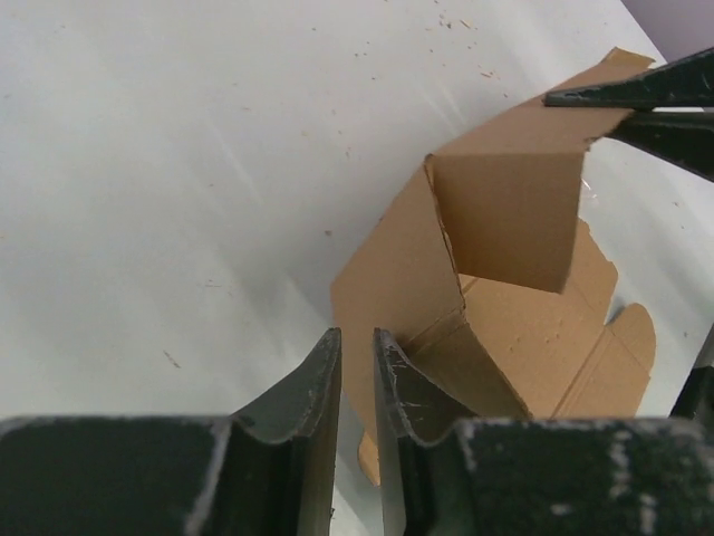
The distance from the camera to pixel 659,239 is 39 cm.
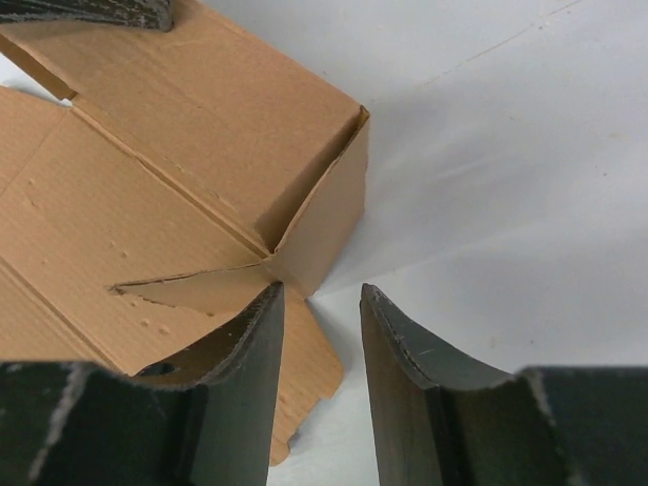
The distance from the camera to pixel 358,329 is 21 cm.
